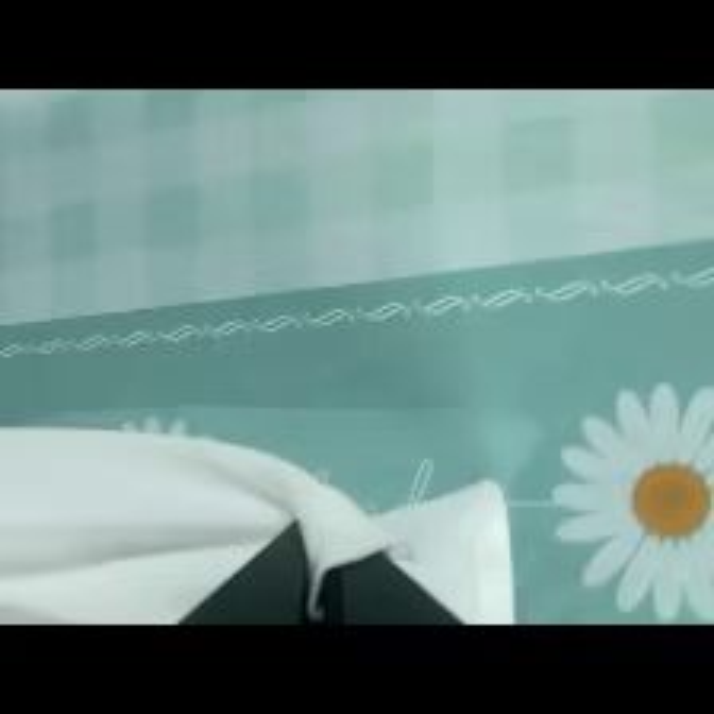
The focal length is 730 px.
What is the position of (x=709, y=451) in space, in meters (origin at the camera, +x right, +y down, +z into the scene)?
(0.209, 0.028, 0.384)

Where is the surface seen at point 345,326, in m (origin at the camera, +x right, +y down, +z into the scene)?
(0.022, -0.044, 0.452)

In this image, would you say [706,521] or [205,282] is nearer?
[706,521]

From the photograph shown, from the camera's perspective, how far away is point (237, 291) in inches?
18.76

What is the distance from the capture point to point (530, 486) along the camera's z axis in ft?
1.35

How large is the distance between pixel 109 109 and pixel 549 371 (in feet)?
1.14

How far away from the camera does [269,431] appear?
1.527 feet

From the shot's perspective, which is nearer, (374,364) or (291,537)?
(291,537)

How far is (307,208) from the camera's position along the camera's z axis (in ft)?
1.52

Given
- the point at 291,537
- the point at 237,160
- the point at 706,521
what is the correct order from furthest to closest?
1. the point at 237,160
2. the point at 706,521
3. the point at 291,537

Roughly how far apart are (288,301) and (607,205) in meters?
0.19

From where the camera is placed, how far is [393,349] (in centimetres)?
44.1

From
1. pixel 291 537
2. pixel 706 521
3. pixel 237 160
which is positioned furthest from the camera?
pixel 237 160

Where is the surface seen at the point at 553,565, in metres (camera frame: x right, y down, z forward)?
(0.136, 0.094, 0.408)

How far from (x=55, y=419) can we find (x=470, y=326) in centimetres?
29.2

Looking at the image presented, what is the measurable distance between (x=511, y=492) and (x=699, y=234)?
17.0cm

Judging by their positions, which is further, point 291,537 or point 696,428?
point 696,428

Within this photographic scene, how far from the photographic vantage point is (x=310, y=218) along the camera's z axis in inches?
18.19

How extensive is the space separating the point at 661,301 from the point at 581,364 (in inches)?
2.06

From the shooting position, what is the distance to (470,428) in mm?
425

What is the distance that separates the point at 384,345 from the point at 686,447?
17.4 cm

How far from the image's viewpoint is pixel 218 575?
27.6cm

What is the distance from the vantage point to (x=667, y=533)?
0.39 m
